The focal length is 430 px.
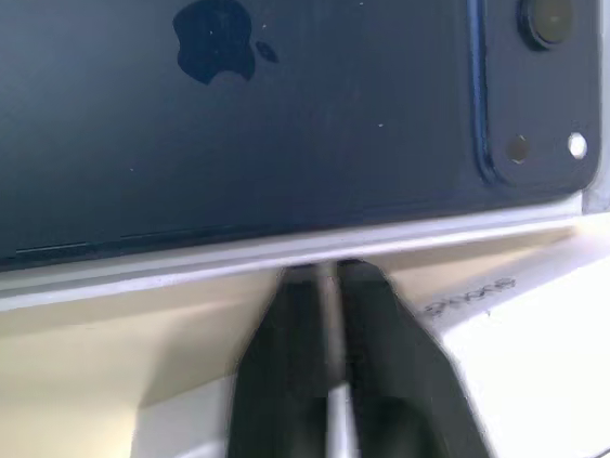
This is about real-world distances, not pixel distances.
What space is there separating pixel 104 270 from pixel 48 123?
3.1 cm

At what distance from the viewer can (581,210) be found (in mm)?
136

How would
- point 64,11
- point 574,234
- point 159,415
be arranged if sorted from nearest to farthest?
point 64,11, point 159,415, point 574,234

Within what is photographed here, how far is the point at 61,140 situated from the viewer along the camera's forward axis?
0.078 meters

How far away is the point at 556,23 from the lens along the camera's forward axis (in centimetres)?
11.1

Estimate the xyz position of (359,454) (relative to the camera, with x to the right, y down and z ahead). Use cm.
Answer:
(0.9, 3.5, 6.6)

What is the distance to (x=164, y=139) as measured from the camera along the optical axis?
83 mm

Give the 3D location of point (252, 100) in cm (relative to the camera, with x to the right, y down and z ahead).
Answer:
(-1.1, -2.6, 8.8)

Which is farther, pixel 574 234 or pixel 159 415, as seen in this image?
pixel 574 234

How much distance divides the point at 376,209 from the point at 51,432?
9.6 centimetres

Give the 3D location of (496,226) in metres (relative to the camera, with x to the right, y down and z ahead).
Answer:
(0.054, -0.001, 0.121)

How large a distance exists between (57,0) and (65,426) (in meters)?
0.095

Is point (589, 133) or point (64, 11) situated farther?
point (589, 133)

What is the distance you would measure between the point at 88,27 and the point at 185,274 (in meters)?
0.052

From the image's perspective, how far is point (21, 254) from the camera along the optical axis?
83 millimetres

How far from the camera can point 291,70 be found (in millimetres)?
90

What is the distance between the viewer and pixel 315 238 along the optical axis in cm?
9.6

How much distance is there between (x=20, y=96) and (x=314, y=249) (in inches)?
2.53

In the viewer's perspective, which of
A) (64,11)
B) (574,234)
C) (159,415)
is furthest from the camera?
(574,234)

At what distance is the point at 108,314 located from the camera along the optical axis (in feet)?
0.326

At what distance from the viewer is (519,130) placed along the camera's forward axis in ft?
0.370

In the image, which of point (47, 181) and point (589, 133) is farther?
point (589, 133)

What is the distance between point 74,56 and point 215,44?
0.026m
